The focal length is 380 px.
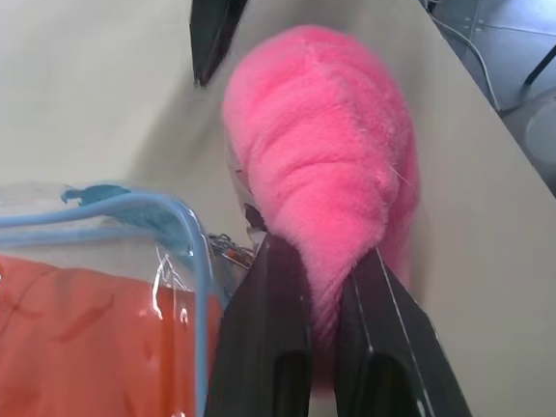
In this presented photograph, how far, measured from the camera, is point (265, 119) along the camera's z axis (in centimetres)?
9.0

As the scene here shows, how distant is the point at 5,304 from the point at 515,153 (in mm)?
214

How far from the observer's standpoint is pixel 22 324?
0.129m

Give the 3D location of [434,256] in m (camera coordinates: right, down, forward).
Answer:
(0.063, 0.019, 0.150)

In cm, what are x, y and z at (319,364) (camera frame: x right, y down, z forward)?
(0.7, 2.8, 6.7)

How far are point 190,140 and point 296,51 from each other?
87 millimetres

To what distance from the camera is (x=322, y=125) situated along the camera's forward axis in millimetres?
84

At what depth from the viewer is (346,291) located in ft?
0.212

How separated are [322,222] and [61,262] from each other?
0.115 meters

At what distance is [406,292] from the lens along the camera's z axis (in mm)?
63

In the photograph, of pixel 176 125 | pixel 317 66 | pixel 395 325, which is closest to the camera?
pixel 395 325

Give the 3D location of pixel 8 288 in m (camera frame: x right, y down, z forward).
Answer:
(-0.096, 0.028, 0.136)

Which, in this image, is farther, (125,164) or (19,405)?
(125,164)

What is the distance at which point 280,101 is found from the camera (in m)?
0.090

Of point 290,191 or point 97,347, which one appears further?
point 97,347

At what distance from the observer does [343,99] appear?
0.085 m

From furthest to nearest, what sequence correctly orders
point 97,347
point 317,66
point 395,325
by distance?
point 97,347 > point 317,66 > point 395,325

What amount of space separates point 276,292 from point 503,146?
15.7cm

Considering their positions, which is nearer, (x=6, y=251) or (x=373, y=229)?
(x=373, y=229)

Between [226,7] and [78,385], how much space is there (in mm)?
144

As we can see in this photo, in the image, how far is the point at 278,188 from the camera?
0.081 m

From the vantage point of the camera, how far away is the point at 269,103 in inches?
3.60

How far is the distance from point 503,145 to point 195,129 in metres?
0.141
